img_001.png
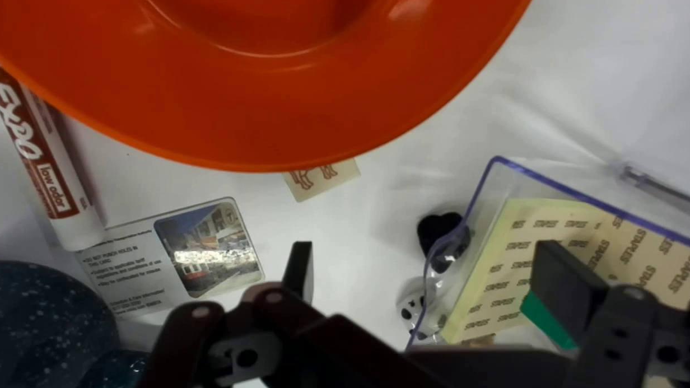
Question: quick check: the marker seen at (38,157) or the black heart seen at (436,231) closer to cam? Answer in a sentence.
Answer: Measured from the camera, the closer of the marker seen at (38,157) and the black heart seen at (436,231) is the marker.

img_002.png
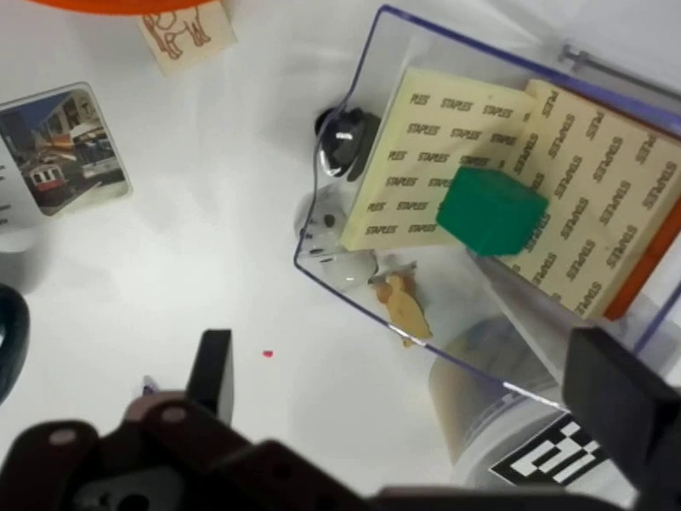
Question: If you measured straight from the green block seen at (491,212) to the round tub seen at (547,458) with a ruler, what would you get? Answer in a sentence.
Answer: Between the green block seen at (491,212) and the round tub seen at (547,458), the distance is 144 mm.

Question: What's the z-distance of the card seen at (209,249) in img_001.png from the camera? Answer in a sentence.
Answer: The z-distance from the camera to the card seen at (209,249) in img_001.png is 219 mm.

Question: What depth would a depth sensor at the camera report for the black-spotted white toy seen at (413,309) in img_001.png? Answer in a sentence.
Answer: Judging by eye, the black-spotted white toy seen at (413,309) in img_001.png is 233 mm from the camera.

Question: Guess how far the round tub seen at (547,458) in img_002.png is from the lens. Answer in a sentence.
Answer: The estimated depth of the round tub seen at (547,458) in img_002.png from the camera is 335 mm.

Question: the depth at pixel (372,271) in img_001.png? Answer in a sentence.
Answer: The estimated depth of pixel (372,271) in img_001.png from the camera is 236 mm.

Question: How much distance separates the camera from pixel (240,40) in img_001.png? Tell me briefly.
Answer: The camera depth at pixel (240,40) in img_001.png is 173 mm.

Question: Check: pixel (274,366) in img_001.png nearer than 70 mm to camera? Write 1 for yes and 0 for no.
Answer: 0

